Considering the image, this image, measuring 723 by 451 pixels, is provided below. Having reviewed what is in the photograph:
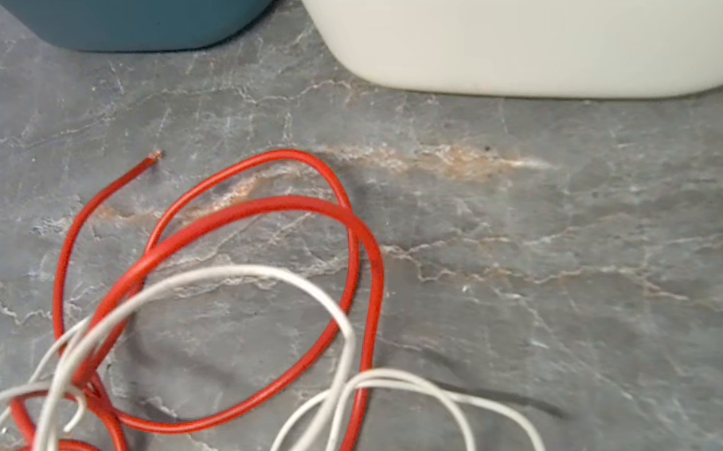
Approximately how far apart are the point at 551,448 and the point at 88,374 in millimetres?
131

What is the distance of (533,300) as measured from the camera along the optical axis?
0.464ft

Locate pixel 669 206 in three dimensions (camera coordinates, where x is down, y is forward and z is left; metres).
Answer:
(-0.004, 0.143, -0.077)

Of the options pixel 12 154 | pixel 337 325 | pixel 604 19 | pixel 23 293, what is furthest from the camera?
pixel 12 154

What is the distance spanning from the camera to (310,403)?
0.14 m

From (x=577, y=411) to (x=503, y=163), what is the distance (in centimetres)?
6.8

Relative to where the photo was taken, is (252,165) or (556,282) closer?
(556,282)

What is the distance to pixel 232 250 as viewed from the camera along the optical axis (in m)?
0.18

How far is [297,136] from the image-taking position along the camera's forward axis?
19.0 cm

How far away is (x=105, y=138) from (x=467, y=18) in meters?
0.16

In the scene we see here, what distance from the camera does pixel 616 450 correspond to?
121 mm

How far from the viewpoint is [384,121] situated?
0.18 m

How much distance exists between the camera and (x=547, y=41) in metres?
0.14

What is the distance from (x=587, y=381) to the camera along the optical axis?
12.9 cm

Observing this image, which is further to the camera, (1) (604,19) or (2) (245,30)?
(2) (245,30)

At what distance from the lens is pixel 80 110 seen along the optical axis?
0.772ft

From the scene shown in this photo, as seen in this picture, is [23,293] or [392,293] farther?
[23,293]

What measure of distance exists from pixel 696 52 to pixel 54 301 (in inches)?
7.72

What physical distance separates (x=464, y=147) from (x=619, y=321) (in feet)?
0.21

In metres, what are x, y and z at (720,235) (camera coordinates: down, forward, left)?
(0.003, 0.136, -0.085)

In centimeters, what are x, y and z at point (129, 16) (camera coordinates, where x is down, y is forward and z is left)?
(-7.3, 20.5, 8.8)

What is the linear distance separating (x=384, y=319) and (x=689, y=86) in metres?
0.09

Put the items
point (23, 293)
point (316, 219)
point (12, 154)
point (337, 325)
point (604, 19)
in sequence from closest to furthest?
point (604, 19) < point (337, 325) < point (316, 219) < point (23, 293) < point (12, 154)
